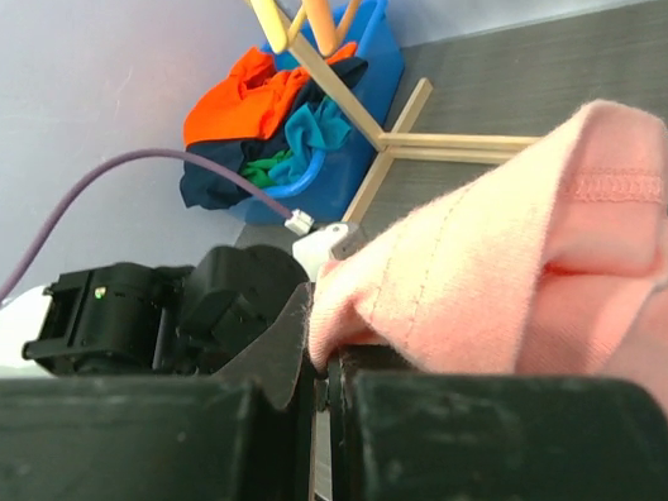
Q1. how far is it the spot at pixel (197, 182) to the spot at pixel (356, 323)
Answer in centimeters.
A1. roughly 66.6 cm

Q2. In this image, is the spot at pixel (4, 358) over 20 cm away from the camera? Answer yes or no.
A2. yes

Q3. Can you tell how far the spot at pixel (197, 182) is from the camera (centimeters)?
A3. roughly 71.8 cm

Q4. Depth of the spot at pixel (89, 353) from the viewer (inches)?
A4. roughly 12.1 in

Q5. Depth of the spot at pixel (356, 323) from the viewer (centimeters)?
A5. roughly 9.3 cm

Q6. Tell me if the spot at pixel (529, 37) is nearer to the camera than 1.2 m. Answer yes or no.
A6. yes

